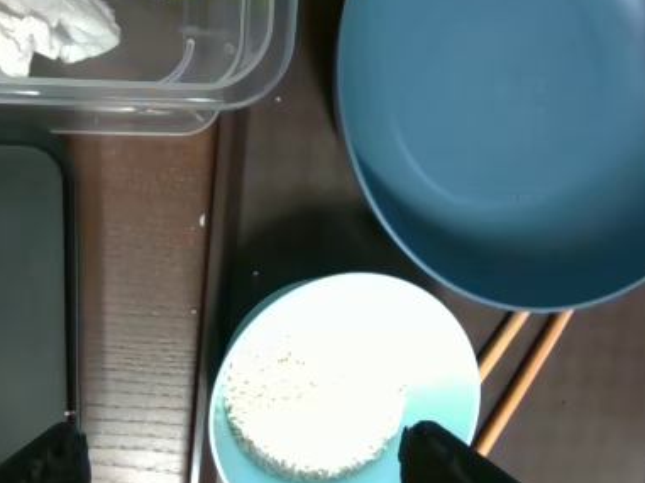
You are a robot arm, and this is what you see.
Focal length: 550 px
Looking at the image, how far left or right of the fingertips is the dark brown serving tray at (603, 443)? Round it. Write numbers in words. right by twenty-one centimetres
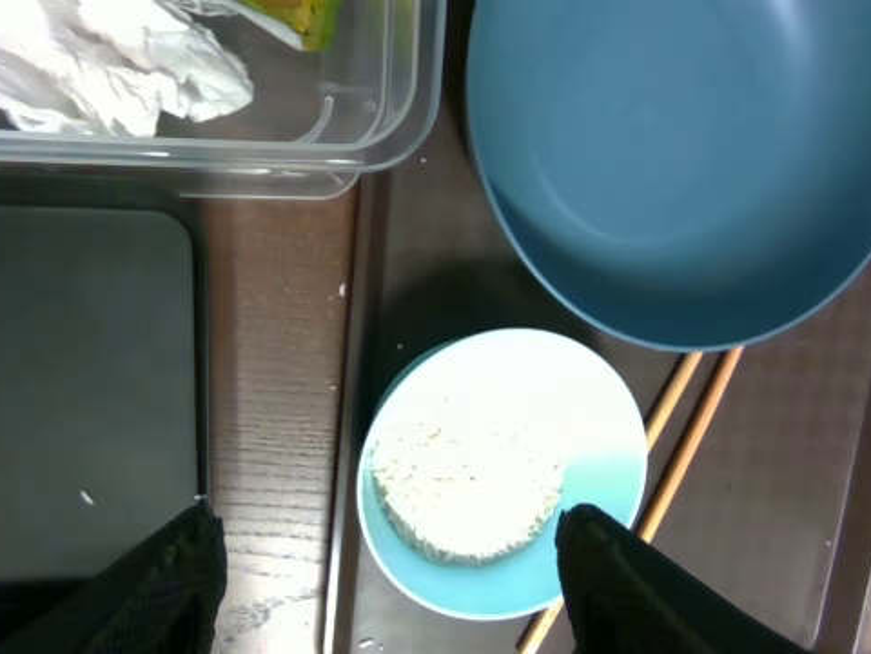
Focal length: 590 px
Looking at the image, how far left or right of the fingertips is the dark brown serving tray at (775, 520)? Round it. Write numbers in words. right by twenty-one centimetres
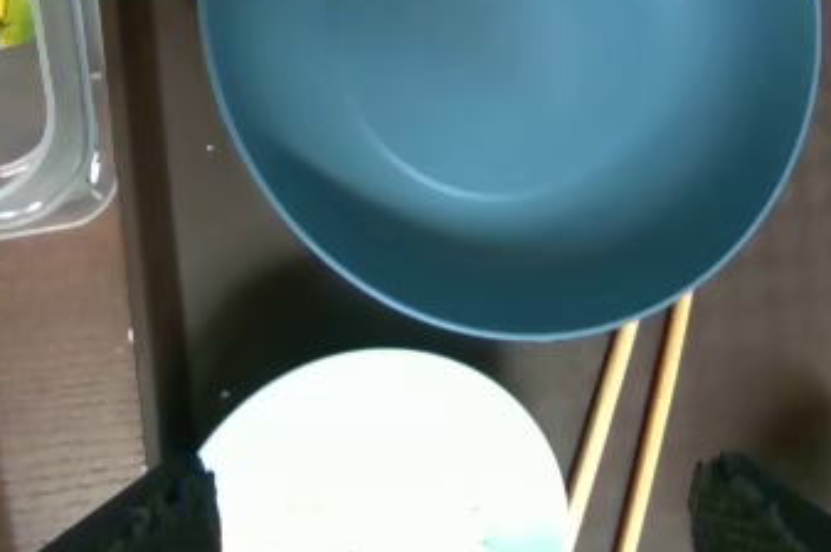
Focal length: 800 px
Looking at the image, how far left or right of the fingertips is the dark brown serving tray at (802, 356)? Round it. Write numbers in words. right by fourteen centimetres
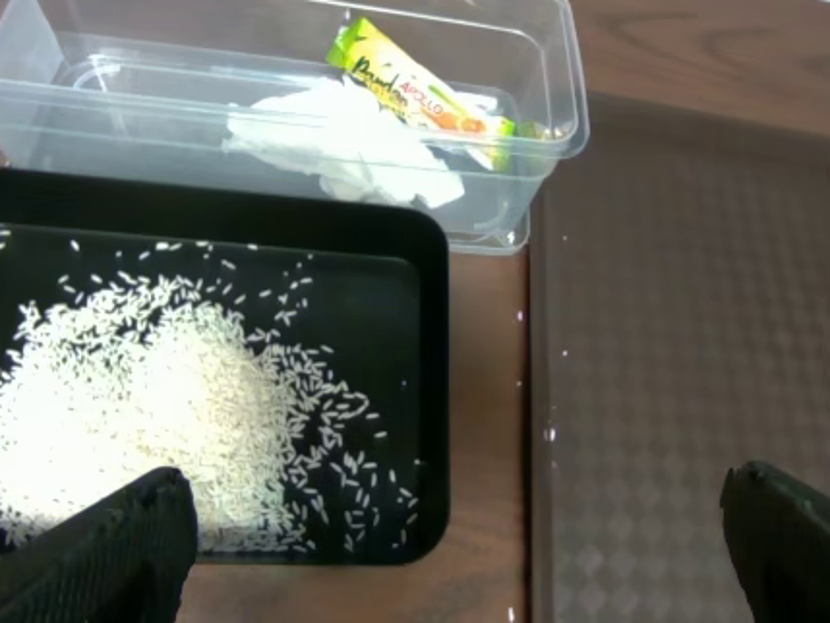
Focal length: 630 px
Looking at the image, how far left or right of the fingertips is the dark brown serving tray at (745, 339)? Round it. Write numbers in words. right by nineteen centimetres
